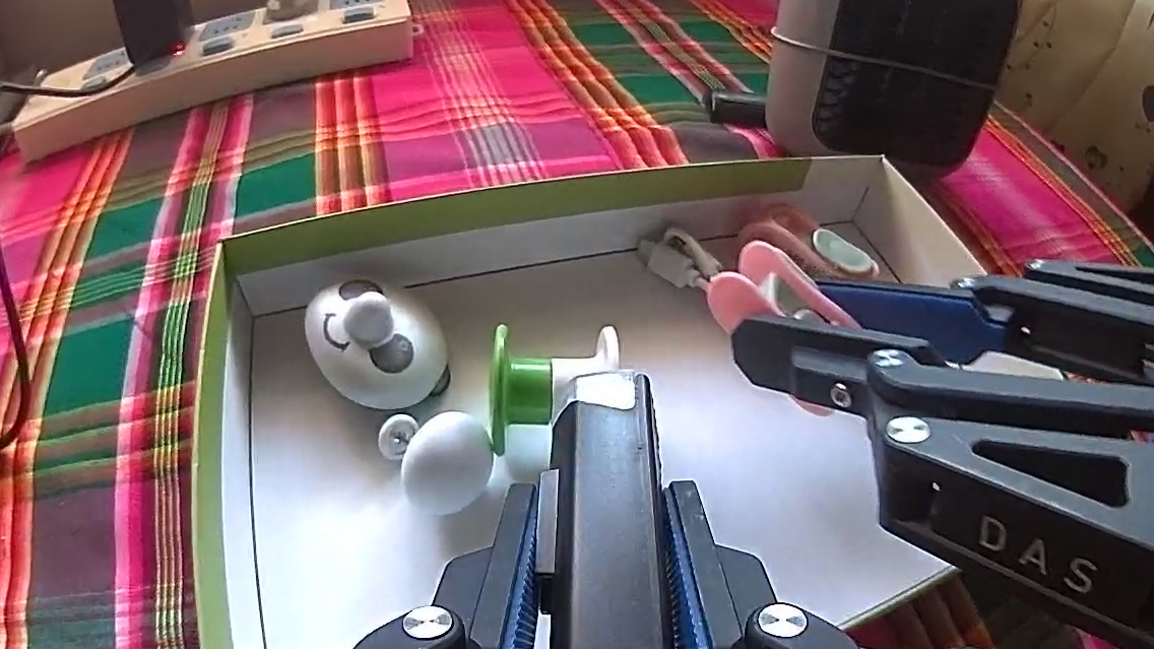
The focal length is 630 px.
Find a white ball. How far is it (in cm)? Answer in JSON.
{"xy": [449, 456], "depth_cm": 13.9}
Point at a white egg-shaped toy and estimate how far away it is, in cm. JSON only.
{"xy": [376, 341], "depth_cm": 15.8}
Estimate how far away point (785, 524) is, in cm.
15.9
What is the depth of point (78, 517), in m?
0.132
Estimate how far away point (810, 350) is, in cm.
13.4
